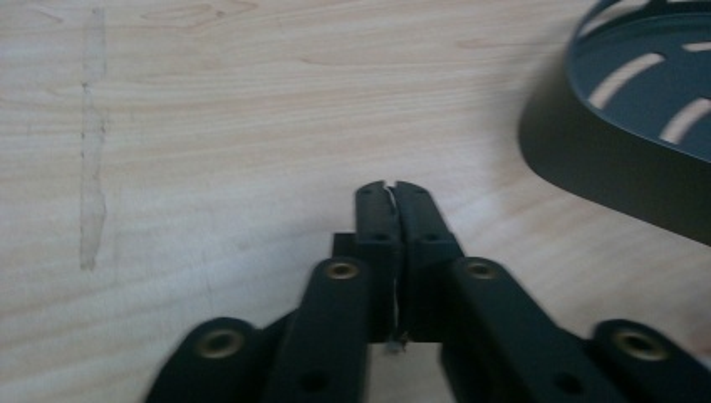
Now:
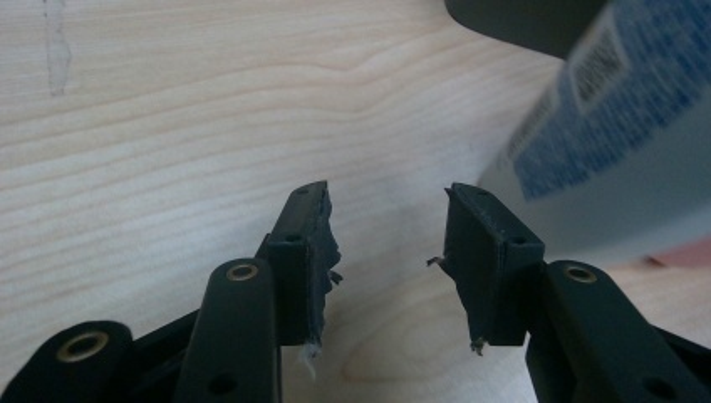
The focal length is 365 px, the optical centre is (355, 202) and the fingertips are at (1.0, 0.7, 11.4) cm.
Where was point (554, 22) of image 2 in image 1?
[654, 194]
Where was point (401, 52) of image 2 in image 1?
[475, 214]
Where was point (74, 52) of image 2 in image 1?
[109, 207]
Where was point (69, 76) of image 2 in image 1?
[102, 240]
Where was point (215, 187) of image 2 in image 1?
out of view
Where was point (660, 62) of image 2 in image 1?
out of view
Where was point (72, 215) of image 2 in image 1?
out of view
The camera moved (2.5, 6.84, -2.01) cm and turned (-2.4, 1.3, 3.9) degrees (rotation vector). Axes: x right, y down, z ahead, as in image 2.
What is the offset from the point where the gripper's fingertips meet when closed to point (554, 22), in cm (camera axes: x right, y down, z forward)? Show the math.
Match in image 1: (654, 194)
Lens distortion: small
With the camera's turn undone = (654, 194) rotated by (2.4, -1.3, -3.9) degrees = (640, 159)
Parallax in y = 159 − 22 = 137 px
Pixels from centre = 159 − 202 = -43 px
Depth = (focal length × move down − pixels from centre × move ahead) ÷ parallax = (365 × 6.84 − (-43) × (-2.01)) ÷ 137 = (2496.6 − 86.43) ÷ 137 = 2410.17 ÷ 137 = 17.6 cm
Right of the camera = (x − centre x) × depth ÷ focal length = (554 − 355) × 17.6 ÷ 365 = 9.6 cm
Down from the camera = (y − centre y) × depth ÷ focal length = (22 − 202) × 17.6 ÷ 365 = -8.7 cm
Offset = (right, down, depth) − fingertips = (9.6, -8.7, 17.6) − (1.0, 0.7, 11.4) = (8.6, -9.4, 6.2) cm
If I closed now, would that point be between the fingertips? no
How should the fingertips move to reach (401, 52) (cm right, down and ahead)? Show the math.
Match in image 1: (475, 214)
Lens distortion: small
With the camera's turn undone = (475, 214) rotated by (2.4, -1.3, -3.9) degrees = (466, 191)
Parallax in y = 191 − 52 = 139 px
Pixels from centre = 191 − 202 = -11 px
Depth = (focal length × move down − pixels from centre × move ahead) ÷ parallax = (365 × 6.84 − (-11) × (-2.01)) ÷ 139 = (2496.6 − 22.11) ÷ 139 = 2474.49 ÷ 139 = 17.8 cm
Right of the camera = (x − centre x) × depth ÷ focal length = (401 − 355) × 17.8 ÷ 365 = 2.2 cm
Down from the camera = (y − centre y) × depth ÷ focal length = (52 − 202) × 17.8 ÷ 365 = -7.3 cm
Offset = (right, down, depth) − fingertips = (2.2, -7.3, 17.8) − (1.0, 0.7, 11.4) = (1.2, -8.0, 6.4) cm
If I closed now, would that point be between the fingertips? no
